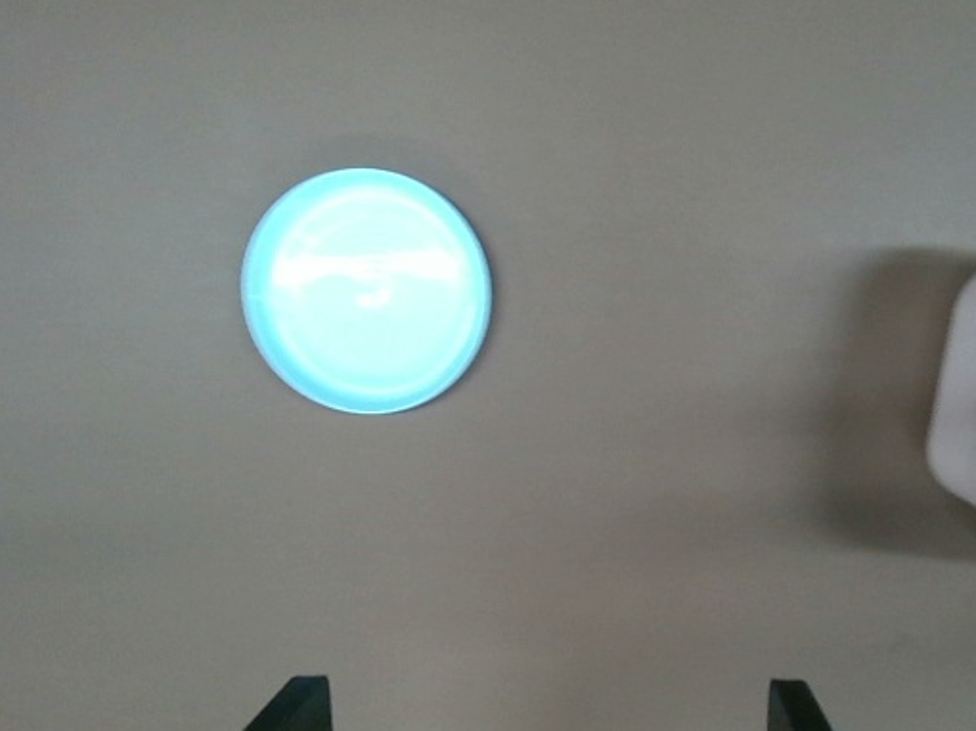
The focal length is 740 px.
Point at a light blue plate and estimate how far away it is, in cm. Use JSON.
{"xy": [366, 280], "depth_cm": 57.4}
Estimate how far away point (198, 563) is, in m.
0.613
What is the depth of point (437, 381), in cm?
58.4
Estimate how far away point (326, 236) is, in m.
0.567
